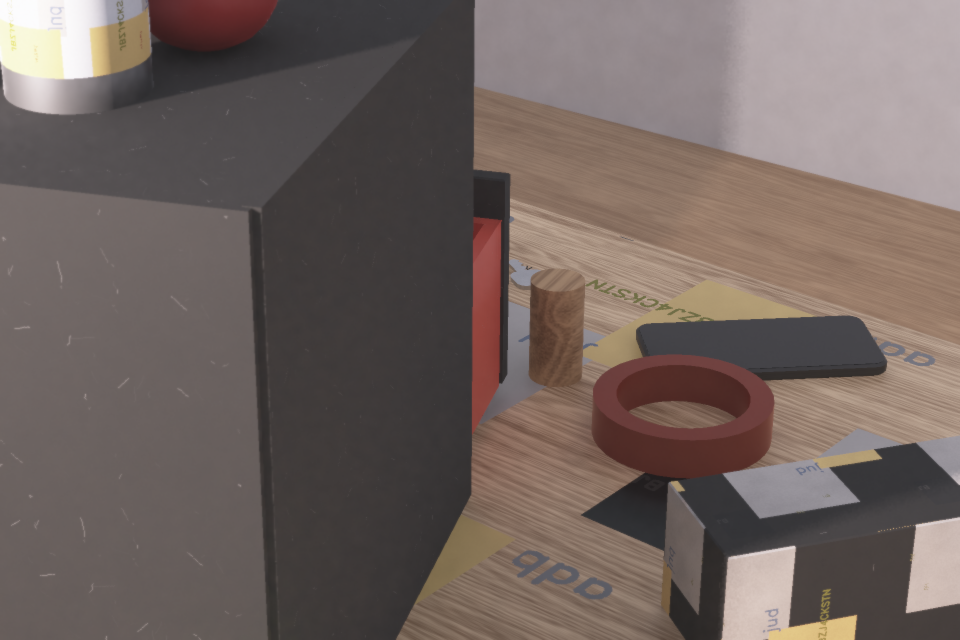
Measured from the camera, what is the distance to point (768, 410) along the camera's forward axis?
1.143 meters

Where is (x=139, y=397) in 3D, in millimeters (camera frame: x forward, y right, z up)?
(768, -128, -29)

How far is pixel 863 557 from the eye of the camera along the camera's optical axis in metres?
0.943

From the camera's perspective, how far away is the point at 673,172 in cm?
405.9

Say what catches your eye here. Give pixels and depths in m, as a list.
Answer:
- phone [773, 345]: 1.251 m

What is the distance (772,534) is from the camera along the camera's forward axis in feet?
3.074

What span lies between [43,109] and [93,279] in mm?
95

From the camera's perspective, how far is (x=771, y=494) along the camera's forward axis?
969 millimetres

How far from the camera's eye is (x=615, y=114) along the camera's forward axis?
4302mm

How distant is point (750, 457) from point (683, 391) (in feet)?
0.266

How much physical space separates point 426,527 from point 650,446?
162mm

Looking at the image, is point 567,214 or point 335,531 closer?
point 335,531

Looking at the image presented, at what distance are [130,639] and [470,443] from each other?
0.308 metres

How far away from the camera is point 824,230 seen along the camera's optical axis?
3806mm

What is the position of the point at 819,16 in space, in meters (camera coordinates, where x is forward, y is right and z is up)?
(3.927, 0.653, 0.583)

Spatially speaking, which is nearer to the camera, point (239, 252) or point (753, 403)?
point (239, 252)

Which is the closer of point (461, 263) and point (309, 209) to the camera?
point (309, 209)

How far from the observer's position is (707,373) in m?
1.190
